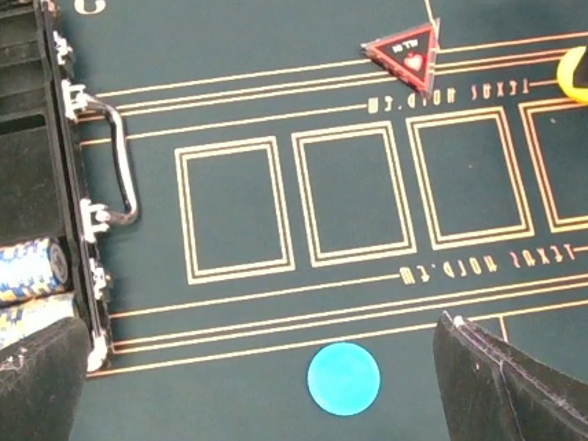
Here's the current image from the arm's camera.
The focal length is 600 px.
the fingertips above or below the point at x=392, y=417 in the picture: Above.
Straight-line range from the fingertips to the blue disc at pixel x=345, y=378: 28 cm.
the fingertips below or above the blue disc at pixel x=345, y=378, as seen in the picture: Above.
